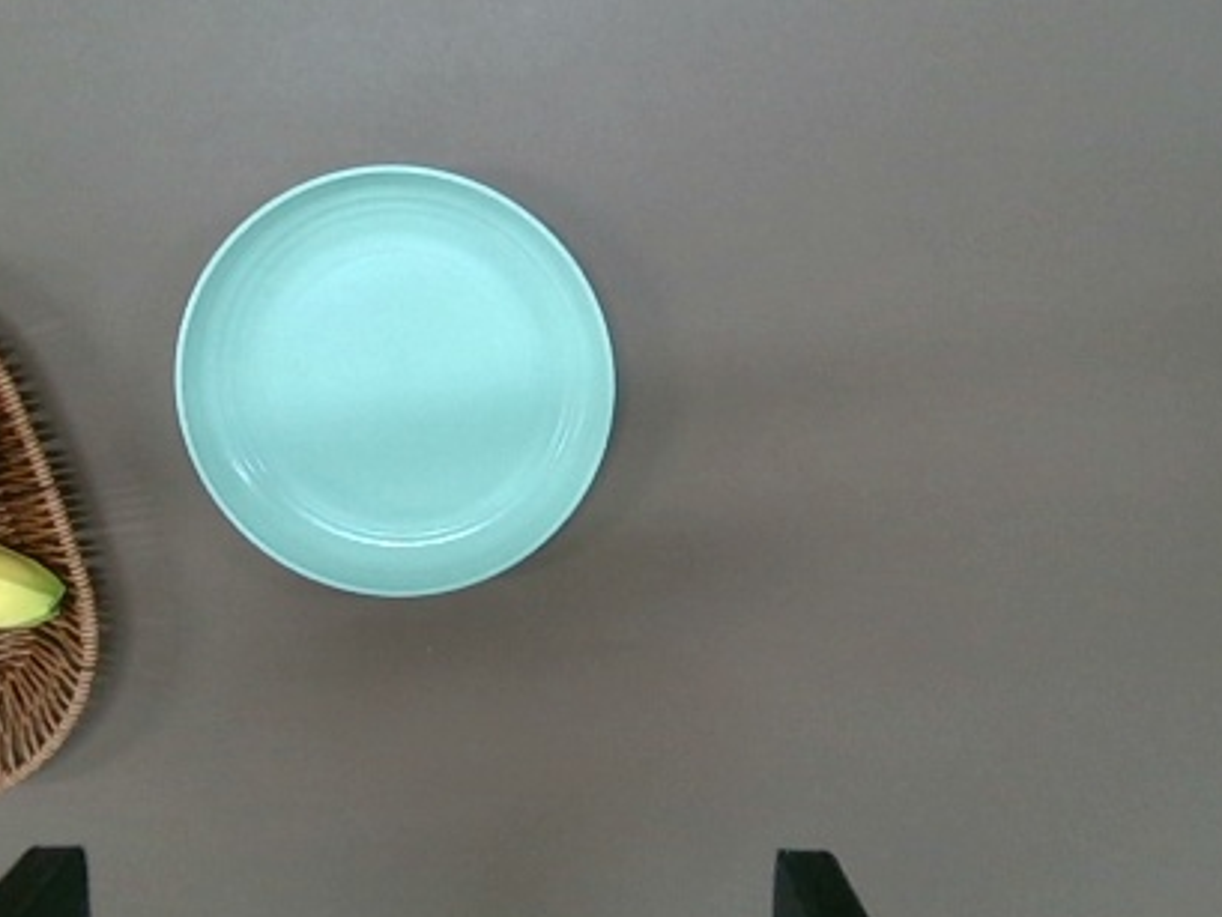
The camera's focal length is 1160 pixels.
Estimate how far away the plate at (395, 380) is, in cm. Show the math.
True size ≈ 19.7 cm
Edge pixels: (174, 380), (613, 380)
Apparent size = 613 - 174 = 439 px
Distance = focal length × true size / apparent size = 1160 × 19.7 / 439 = 52.1 cm
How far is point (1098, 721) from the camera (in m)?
0.585
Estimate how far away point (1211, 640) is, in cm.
57.4
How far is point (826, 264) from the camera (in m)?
0.531
